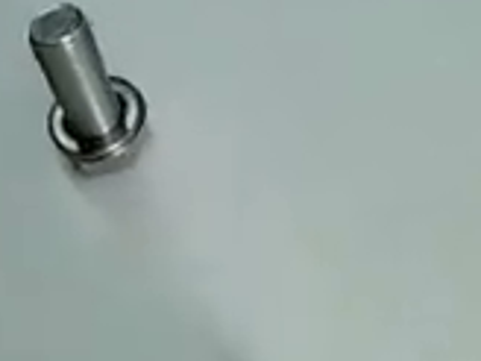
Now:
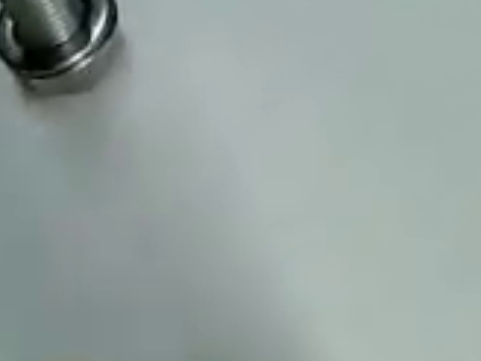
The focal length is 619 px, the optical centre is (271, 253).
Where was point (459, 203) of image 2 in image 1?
[419, 243]
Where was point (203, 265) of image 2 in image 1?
[222, 301]
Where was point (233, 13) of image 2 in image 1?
[233, 104]
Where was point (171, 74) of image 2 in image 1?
[188, 155]
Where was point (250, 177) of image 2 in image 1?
[255, 232]
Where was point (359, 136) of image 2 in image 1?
[338, 196]
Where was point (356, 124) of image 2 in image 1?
[335, 187]
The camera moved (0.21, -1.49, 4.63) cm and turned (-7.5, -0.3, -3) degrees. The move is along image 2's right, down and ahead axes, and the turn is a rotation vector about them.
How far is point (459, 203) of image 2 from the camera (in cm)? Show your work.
In image 1: (419, 243)
Lens distortion: too large to triangulate
Depth ≈ 16.5 cm
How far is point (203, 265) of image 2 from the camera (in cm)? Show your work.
In image 1: (222, 301)
Lens distortion: small
Corrected for the turn = (222, 301) rotated by (7.5, 0.3, 3) degrees = (225, 217)
Disparity in y = 217 - 265 = -48 px
Pixels from centre = 217 - 253 = -36 px
Depth = (focal length × move down - pixels from centre × move ahead) / disparity = (619 × (-1.49) - (-36) × 4.63) / (-48) = (-922.31 - (-166.68)) / (-48) = -755.63 / (-48) = 15.7 cm
